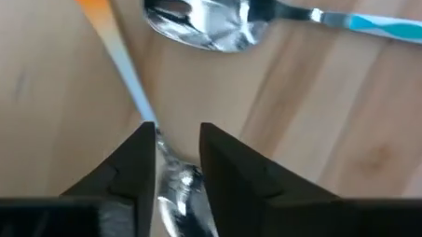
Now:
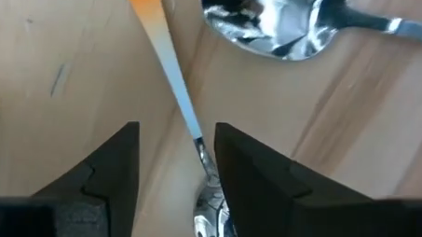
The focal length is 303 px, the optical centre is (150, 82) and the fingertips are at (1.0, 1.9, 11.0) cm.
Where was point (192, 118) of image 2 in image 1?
[148, 110]
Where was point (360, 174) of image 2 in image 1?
[299, 150]
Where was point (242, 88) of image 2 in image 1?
[190, 80]
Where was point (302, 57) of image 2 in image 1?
[238, 49]
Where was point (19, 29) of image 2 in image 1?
out of view
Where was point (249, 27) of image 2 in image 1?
[185, 26]
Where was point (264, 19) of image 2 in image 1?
[195, 18]
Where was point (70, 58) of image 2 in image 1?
[30, 63]
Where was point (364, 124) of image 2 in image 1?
[299, 104]
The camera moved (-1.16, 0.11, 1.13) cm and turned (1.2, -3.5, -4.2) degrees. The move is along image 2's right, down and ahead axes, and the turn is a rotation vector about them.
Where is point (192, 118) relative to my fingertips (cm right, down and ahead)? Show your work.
In image 1: (148, 110)
Lens distortion: small
With the camera's turn undone = (148, 110) rotated by (-1.2, 3.5, 4.2) degrees = (164, 117)
Shift in x = 164 - 192 = -28 px
Pixels from centre = 164 - 150 = 14 px
Depth = (focal length * move right - pixels from centre * move ahead) / shift = (303 * (-1.16) - 14 * 1.13) / (-28) = (-351.48 - 15.82) / (-28) = -367.3 / (-28) = 13.1 cm
Right of the camera = (x - centre x) * depth / focal length = (192 - 150) * 13.1 / 303 = 1.8 cm
Down from the camera = (y - centre y) * depth / focal length = (118 - 82) * 13.1 / 303 = 1.6 cm
Offset = (right, down, depth) - fingertips = (1.8, 1.6, 13.1) - (1.0, 1.9, 11.0) = (0.8, -0.3, 2.1) cm
Between the fingers? no
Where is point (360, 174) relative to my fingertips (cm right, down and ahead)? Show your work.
In image 1: (299, 150)
Lens distortion: small
With the camera's turn undone = (299, 150) rotated by (-1.2, 3.5, 4.2) degrees = (318, 171)
Shift in x = 318 - 360 = -42 px
Pixels from centre = 318 - 150 = 168 px
Depth = (focal length * move right - pixels from centre * move ahead) / shift = (303 * (-1.16) - 168 * 1.13) / (-42) = (-351.48 - 189.84) / (-42) = -541.32 / (-42) = 12.9 cm
Right of the camera: about 9.1 cm
Down from the camera: about 4.0 cm
Offset = (right, down, depth) - fingertips = (9.1, 4.0, 12.9) - (1.0, 1.9, 11.0) = (8.1, 2.1, 1.9) cm
Between the fingers? no
